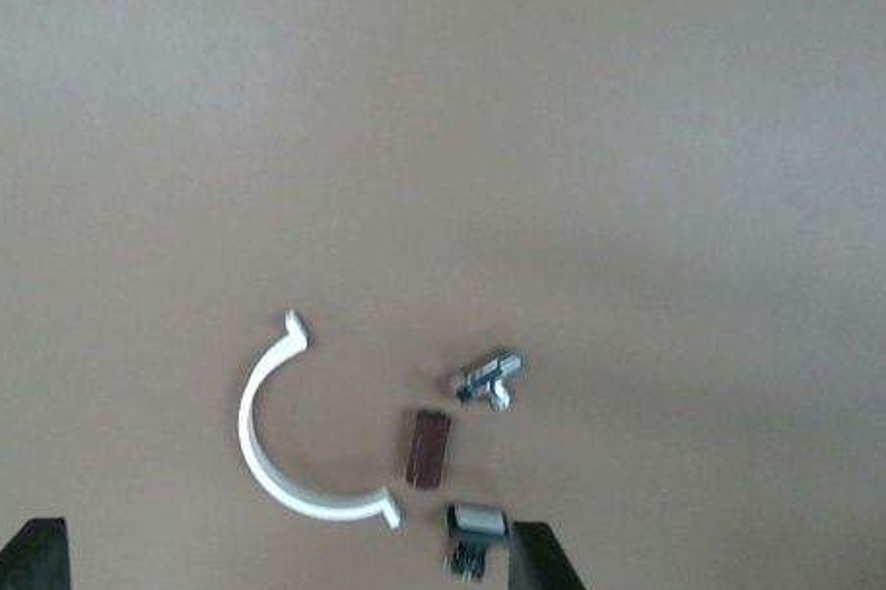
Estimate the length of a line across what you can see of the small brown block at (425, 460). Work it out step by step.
Physical size: about 6.5 cm
Edges: (421, 488), (434, 412)
Apparent size = sqrt((434 - 421)^2 + (488 - 412)^2) = 77 px
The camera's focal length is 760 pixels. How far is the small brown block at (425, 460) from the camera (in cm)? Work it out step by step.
Distance = focal length * physical size / apparent size = 760 * 6.5 / 77 = 64.2 cm
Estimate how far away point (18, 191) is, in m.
0.609
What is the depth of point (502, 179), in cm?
59.4
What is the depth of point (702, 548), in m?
0.649
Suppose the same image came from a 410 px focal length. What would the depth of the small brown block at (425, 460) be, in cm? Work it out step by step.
Distance = focal length * physical size / apparent size = 410 * 6.5 / 77 = 34.6 cm
